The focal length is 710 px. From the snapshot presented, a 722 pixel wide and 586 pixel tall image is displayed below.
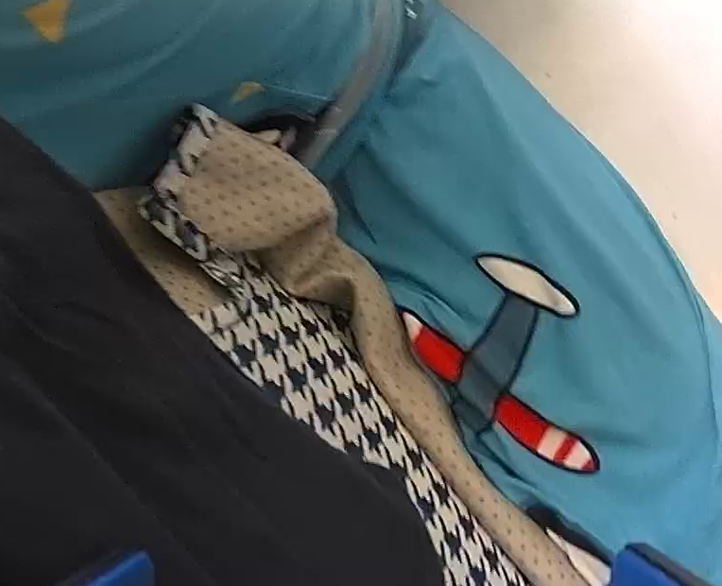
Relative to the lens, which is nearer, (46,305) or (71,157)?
(46,305)

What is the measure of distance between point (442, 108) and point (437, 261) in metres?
0.098

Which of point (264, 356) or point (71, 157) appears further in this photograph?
point (264, 356)

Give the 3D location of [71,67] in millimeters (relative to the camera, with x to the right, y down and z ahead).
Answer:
(-112, -91, 251)

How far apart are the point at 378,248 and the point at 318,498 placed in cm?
26.3

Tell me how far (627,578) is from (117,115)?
279 millimetres

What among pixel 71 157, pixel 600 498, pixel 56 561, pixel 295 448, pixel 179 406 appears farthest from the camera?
pixel 600 498

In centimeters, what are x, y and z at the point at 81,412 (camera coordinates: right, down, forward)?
(-6.7, 2.7, 15.9)

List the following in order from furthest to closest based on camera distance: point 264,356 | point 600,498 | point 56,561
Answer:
point 600,498, point 264,356, point 56,561

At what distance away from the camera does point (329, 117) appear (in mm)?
427

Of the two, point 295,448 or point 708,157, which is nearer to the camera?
point 295,448

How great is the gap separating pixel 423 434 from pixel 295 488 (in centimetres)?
20.9

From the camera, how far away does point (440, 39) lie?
0.443 meters

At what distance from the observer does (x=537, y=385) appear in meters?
0.430

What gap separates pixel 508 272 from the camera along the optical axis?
17.05 inches

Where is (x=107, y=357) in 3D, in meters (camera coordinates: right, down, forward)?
(-0.066, 0.015, 0.174)

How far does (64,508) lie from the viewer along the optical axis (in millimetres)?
141

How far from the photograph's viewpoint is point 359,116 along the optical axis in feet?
1.434

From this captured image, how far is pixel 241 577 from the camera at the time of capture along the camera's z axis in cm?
17.2

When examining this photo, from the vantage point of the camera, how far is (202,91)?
334mm

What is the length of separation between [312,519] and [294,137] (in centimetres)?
27.5

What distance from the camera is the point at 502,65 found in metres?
0.450

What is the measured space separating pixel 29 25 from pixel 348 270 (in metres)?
0.255
